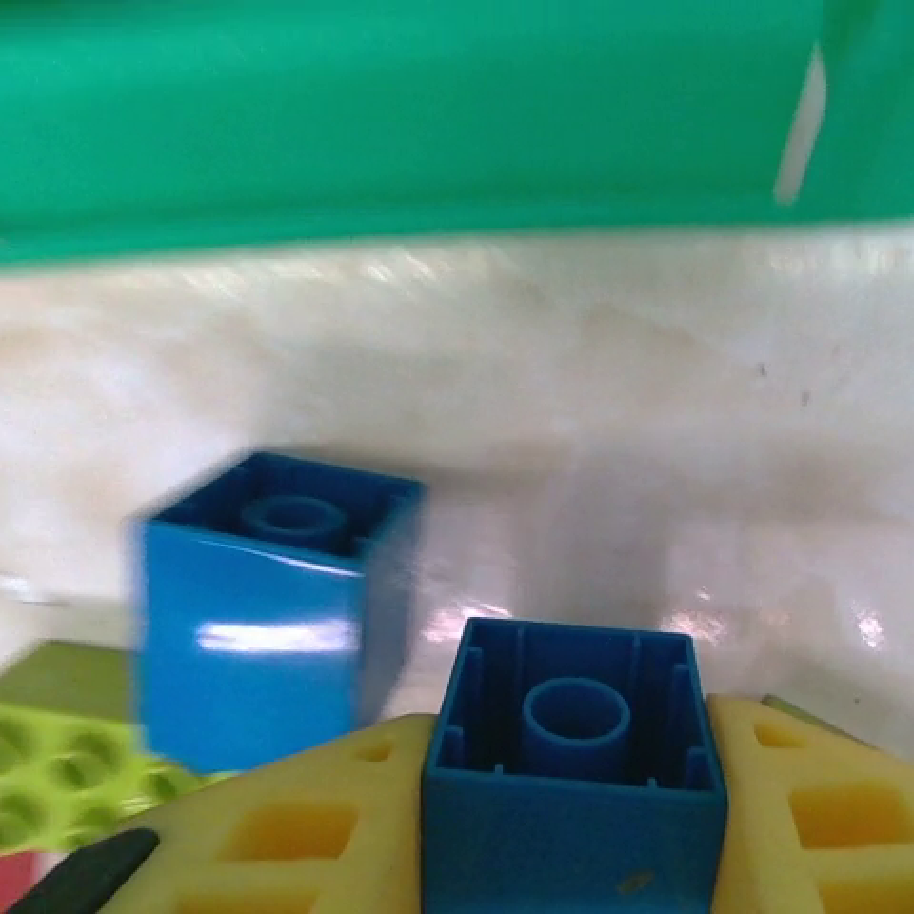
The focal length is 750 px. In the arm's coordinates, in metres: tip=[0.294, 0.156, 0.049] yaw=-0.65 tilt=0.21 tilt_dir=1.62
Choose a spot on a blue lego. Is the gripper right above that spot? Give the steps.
Blue lego: at (576, 789)
Going straight down, the gripper lands at: (553, 748)
Error right in the image ≈ 0.004 m
Error up in the image ≈ 0.007 m, ignoring height (the point only appears below the landing spot because of the viewpoint)
Image right, in the arm's axes = (cos(yaw), sin(yaw)) = (cos(-0.65), sin(-0.65)) = (0.796, -0.605)
Image up, in the arm's axes = (-sin(yaw), cos(yaw)) = (0.605, 0.796)
Move = error right × image right + error up × image up = 0.004 × (0.796, -0.605) + 0.007 × (0.605, 0.796) = (0.007, 0.003) m
New position = tip + move = (0.294, 0.156) + (0.007, 0.003) = (0.301, 0.159) m
Distance to move = √(0.007² + 0.003²) = 0.008 m
Lined up (within 0.02 m)? 0.008 < 0.02, so yes
